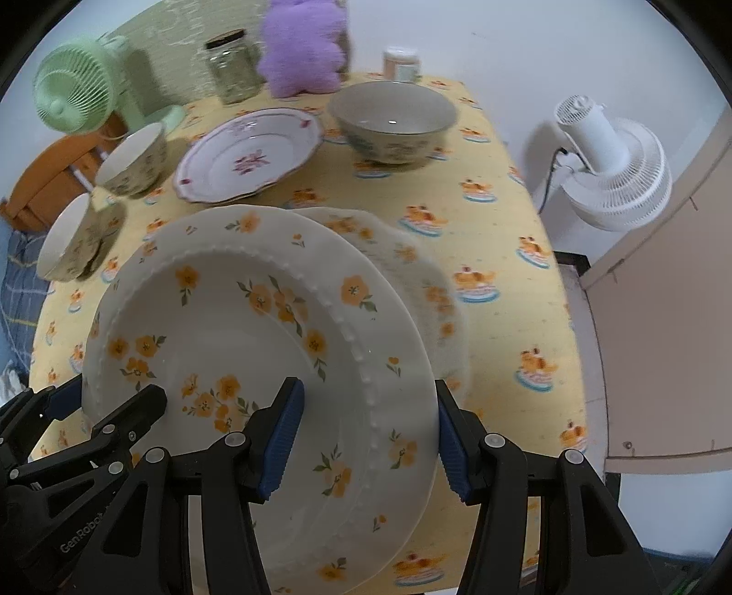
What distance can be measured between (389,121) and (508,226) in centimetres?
17.4

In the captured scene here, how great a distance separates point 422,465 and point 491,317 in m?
0.156

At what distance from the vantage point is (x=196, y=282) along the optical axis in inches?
5.07

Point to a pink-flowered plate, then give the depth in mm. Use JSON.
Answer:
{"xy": [249, 155], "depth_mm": 284}

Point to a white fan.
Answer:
[613,169]

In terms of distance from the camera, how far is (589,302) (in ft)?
3.261

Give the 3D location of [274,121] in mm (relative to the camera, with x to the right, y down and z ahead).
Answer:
(-115, -246, 286)

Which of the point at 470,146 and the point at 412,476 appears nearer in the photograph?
the point at 412,476

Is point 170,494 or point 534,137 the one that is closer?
point 170,494

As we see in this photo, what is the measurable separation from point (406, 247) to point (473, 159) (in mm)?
190

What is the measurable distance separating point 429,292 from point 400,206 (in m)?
0.109

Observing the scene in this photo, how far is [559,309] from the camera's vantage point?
0.709 feet

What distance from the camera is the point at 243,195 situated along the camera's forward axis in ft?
0.743

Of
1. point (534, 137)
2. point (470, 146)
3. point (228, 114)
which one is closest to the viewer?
point (470, 146)

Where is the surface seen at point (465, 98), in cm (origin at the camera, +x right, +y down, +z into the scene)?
(17.2, -36.2, 35.0)

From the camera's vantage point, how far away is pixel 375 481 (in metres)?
0.091

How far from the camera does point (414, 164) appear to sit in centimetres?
27.8

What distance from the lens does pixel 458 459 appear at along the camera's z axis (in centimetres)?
7.4

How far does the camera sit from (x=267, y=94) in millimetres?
363
